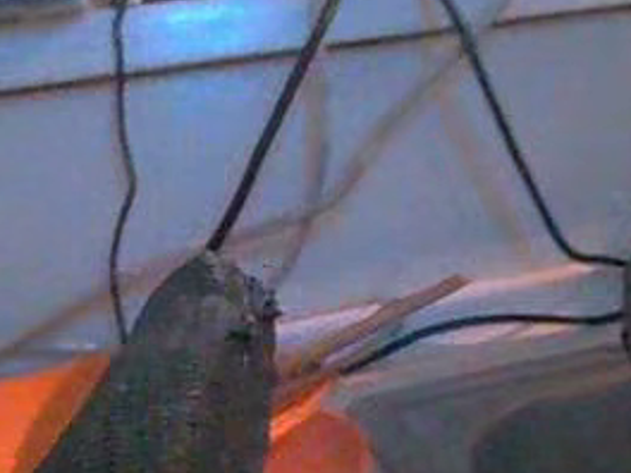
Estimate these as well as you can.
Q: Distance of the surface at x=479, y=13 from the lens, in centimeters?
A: approximately 55.2 cm
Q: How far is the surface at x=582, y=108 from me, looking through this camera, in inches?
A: approximately 23.4 in
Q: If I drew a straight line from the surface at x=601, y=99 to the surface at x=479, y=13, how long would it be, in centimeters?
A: approximately 10.4 cm
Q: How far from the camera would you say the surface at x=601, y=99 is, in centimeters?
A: approximately 59.5 cm
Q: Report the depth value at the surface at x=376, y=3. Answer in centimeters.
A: approximately 54.9 cm
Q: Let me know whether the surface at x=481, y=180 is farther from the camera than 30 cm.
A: yes
